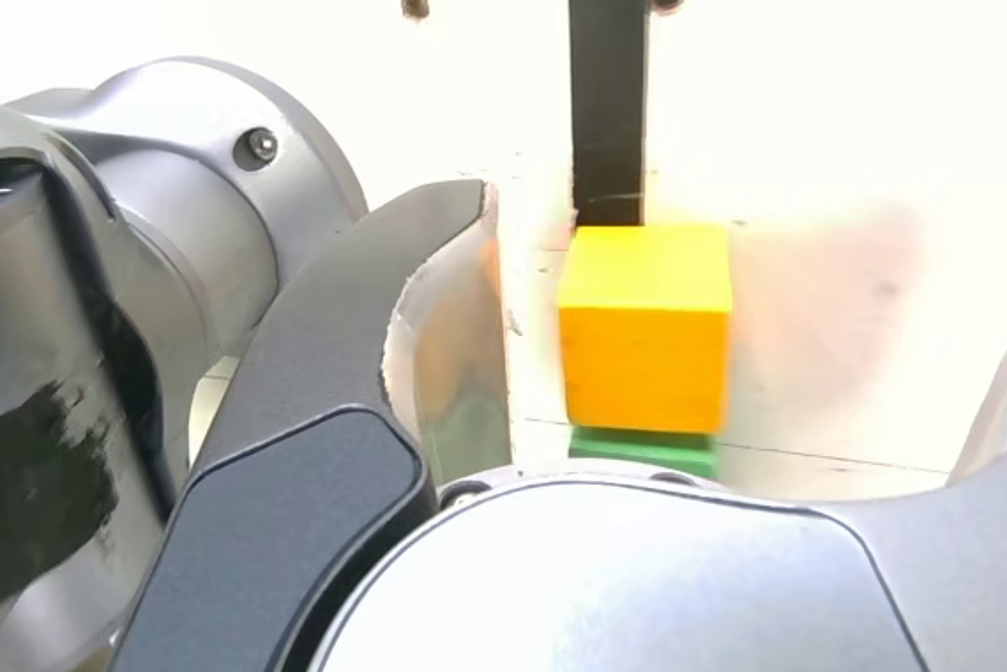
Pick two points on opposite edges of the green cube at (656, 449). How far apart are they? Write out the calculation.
Real span ≈ 3.8 cm
Opposite edges: (573, 436), (714, 458)
Span in pixels = sqrt((714 - 573)^2 + (458 - 436)^2) = 143 px
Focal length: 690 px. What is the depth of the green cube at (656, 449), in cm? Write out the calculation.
Distance = focal length * real span / span in pixels = 690 * 3.8 / 143 = 18.3 cm
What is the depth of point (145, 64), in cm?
20.2
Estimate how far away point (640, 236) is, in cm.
19.1
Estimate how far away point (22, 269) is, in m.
0.13
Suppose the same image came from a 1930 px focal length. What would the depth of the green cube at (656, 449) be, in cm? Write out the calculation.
Distance = focal length * real span / span in pixels = 1930 * 3.8 / 143 = 51.3 cm
